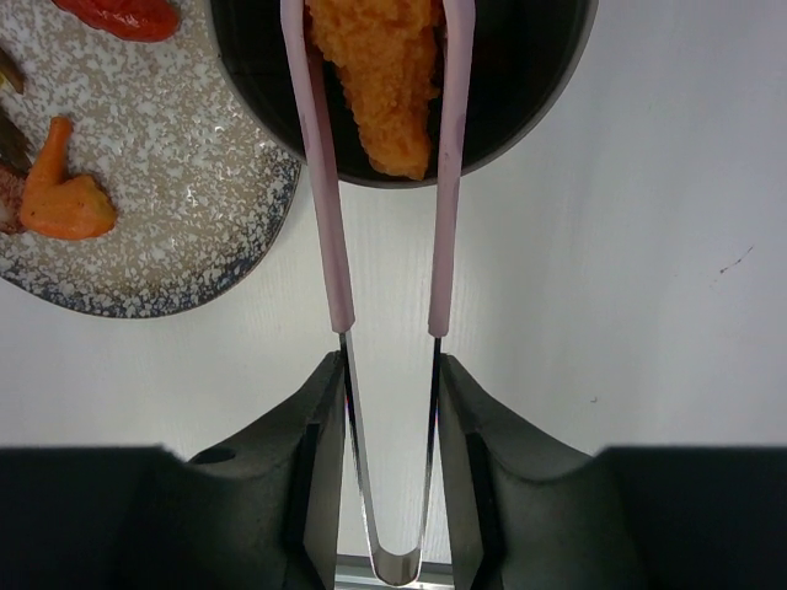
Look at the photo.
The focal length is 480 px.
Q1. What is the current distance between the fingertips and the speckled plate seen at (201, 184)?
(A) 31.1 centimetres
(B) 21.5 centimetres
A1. B

